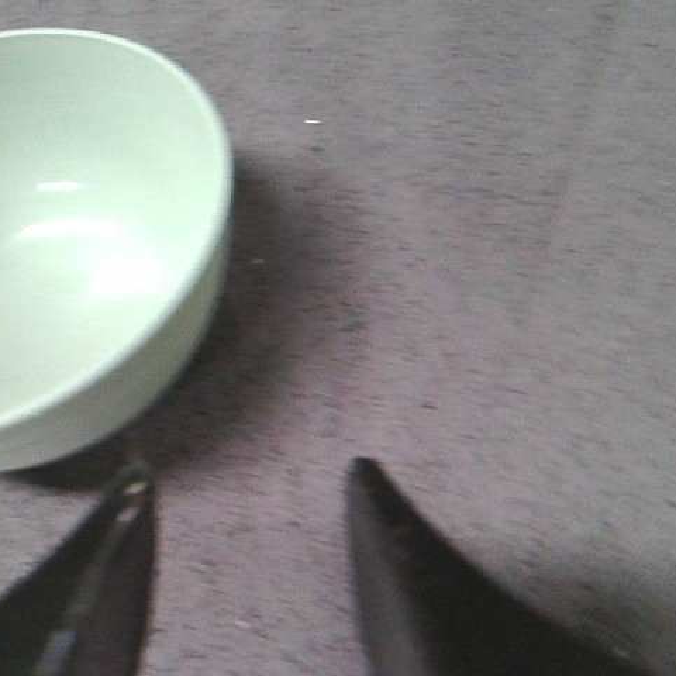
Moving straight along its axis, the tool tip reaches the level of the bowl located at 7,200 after 24.3 centimeters.
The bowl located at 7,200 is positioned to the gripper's left.
